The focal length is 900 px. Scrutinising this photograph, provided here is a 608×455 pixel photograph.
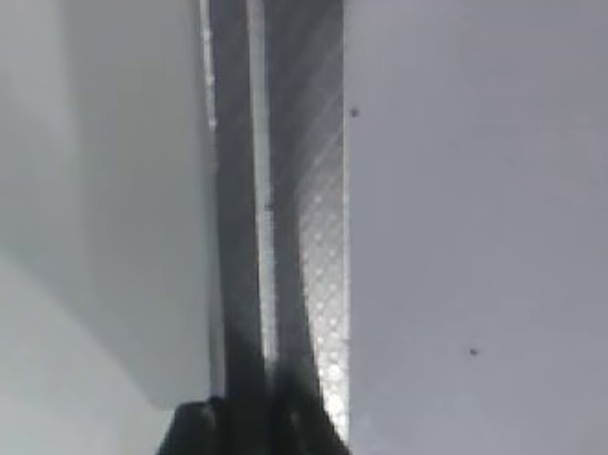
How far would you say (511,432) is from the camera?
153 millimetres

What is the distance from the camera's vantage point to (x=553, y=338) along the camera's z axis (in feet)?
0.48

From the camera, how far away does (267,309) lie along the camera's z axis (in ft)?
0.41

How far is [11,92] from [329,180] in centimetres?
4.6

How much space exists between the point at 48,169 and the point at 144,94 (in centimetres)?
1.8

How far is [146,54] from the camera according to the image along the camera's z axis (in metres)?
0.12

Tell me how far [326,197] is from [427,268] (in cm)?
2.2

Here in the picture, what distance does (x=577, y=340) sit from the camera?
5.83 inches

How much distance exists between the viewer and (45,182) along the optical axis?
12.8cm

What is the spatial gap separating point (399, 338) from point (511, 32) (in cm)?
4.8

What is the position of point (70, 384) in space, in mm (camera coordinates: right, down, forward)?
(-37, 25, 141)

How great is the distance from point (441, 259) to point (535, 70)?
3.0cm

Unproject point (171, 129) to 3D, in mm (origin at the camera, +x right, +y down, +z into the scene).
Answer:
(-19, -14, 127)

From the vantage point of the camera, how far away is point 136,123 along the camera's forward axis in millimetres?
126

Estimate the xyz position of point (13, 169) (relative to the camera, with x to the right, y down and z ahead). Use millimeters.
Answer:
(-41, -8, 127)

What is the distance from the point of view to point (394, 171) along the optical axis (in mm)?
130

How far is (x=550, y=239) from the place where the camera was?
140 millimetres
